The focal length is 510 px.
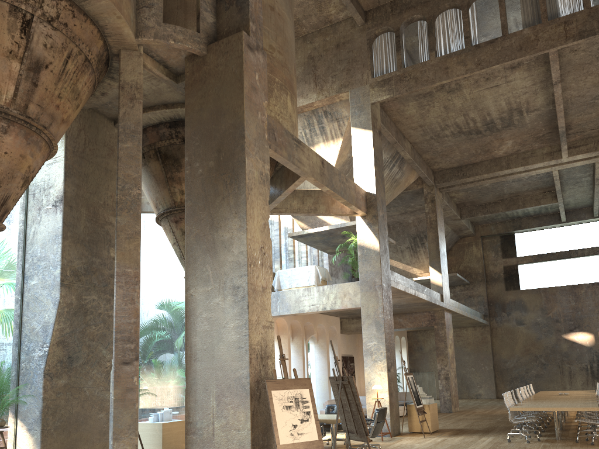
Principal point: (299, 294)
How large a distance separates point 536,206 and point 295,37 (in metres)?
14.1

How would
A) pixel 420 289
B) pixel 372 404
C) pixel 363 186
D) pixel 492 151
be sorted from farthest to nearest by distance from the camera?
pixel 492 151
pixel 420 289
pixel 363 186
pixel 372 404

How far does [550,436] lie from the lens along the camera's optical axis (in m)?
11.7

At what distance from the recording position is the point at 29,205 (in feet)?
29.5

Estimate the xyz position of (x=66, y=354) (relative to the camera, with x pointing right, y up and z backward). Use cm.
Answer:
(-387, -101, -856)

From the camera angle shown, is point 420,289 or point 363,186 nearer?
point 363,186

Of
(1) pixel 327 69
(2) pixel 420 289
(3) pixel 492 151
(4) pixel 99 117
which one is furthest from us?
(3) pixel 492 151

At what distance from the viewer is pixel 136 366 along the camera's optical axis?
6811 millimetres

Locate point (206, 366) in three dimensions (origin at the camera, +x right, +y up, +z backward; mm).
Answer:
(-1253, -977, -6946)

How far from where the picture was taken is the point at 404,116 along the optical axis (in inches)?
624

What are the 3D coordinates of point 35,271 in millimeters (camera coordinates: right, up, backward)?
(-4463, 379, -8686)

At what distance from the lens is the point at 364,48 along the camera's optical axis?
1422 centimetres

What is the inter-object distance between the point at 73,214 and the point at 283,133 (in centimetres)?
413

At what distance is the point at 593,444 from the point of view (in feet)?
33.4

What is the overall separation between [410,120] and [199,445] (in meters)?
12.9

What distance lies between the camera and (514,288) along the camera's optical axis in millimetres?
27302

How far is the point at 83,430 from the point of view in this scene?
8.79 metres

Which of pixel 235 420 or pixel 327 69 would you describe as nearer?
pixel 235 420

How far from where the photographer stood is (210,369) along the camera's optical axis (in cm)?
691

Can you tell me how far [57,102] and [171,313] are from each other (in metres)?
48.1

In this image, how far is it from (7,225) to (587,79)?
139ft

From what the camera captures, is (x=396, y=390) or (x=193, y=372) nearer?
(x=193, y=372)

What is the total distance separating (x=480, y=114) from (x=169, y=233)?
425 inches
